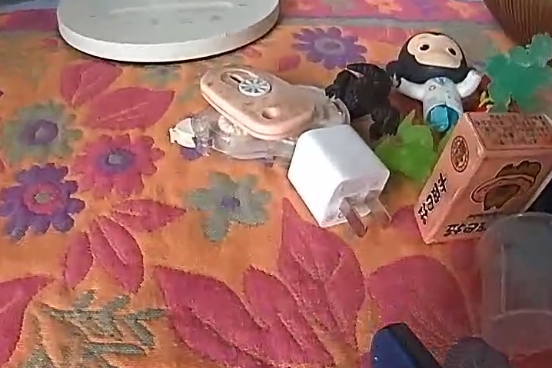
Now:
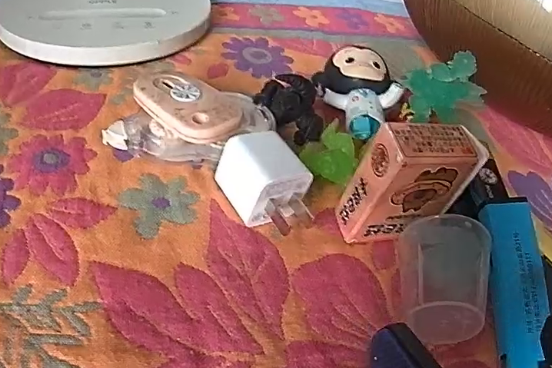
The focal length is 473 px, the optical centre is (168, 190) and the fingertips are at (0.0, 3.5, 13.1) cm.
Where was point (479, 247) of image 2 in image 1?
out of view
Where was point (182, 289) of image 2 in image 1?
[251, 295]
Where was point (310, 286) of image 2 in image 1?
[387, 292]
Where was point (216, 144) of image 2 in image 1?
[288, 139]
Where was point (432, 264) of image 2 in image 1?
[514, 266]
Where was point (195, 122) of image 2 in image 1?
[265, 117]
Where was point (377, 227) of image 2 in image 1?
[457, 226]
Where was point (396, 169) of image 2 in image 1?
[476, 163]
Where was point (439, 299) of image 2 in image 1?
[521, 306]
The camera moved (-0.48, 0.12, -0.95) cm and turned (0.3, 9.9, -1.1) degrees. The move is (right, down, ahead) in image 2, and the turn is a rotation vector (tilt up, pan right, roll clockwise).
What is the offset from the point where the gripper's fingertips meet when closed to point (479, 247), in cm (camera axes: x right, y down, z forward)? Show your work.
In image 1: out of view, so can't triangulate
Depth by eye ≈ 15.0 cm
Right of the camera ≈ 11.8 cm
Down from the camera ≈ 2.2 cm
Offset = (right, down, depth) − fingertips = (11.8, 2.2, 15.0) − (0.0, 3.5, 13.1) = (11.8, -1.3, 1.9) cm
Between the fingers? no
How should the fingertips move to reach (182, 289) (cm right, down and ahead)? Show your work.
In image 1: (251, 295)
Lens distortion: too large to triangulate
Depth by eye ≈ 16.8 cm
Right of the camera = (x − centre x) × depth ÷ focal length = (182 − 168) × 16.8 ÷ 473 = 0.5 cm
Down from the camera = (y − centre y) × depth ÷ focal length = (289 − 190) × 16.8 ÷ 473 = 3.5 cm
Offset = (right, down, depth) − fingertips = (0.5, 3.5, 16.8) − (0.0, 3.5, 13.1) = (0.5, 0.0, 3.7) cm
Between the fingers? no
